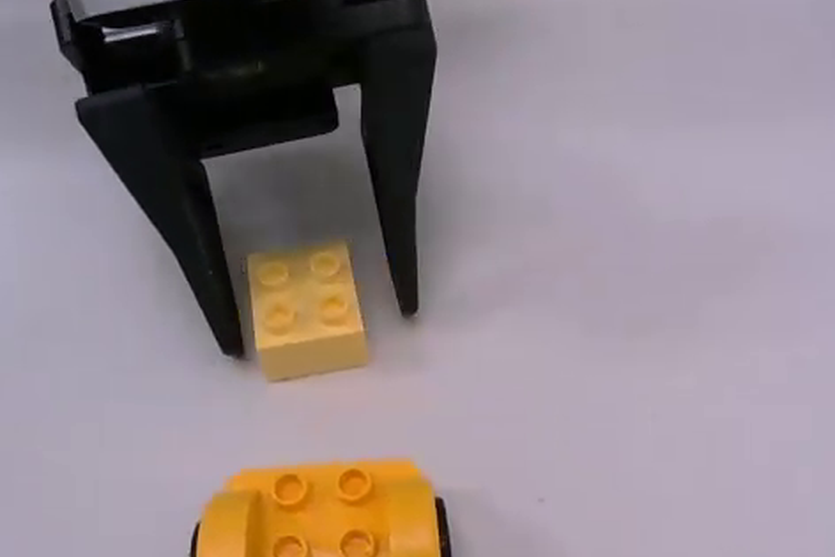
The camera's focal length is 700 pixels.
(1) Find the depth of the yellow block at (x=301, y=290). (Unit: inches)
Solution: 8.4 in.
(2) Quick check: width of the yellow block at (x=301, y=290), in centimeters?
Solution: 3.2 cm.
